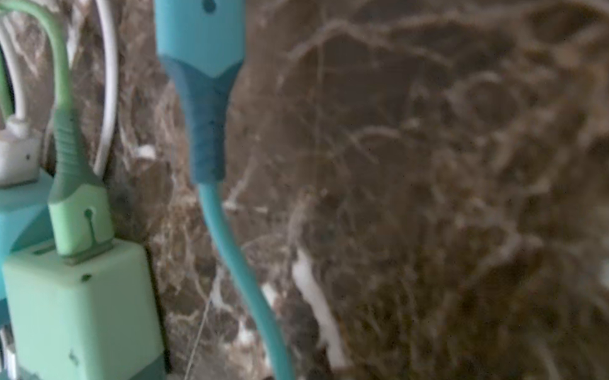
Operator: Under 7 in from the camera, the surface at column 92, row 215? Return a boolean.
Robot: true
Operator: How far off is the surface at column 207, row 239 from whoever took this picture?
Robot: 4.3 in
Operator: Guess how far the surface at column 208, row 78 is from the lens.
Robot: 2.7 in
